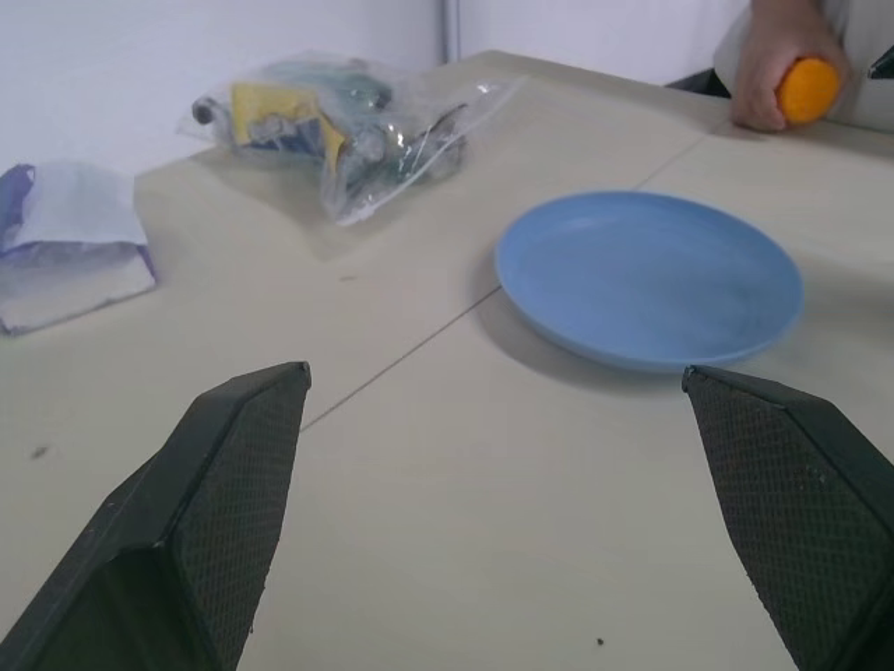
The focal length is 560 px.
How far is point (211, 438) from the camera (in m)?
0.069
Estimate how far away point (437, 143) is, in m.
0.477
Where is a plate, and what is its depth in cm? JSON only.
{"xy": [650, 280], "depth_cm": 37.0}
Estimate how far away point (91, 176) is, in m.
0.428
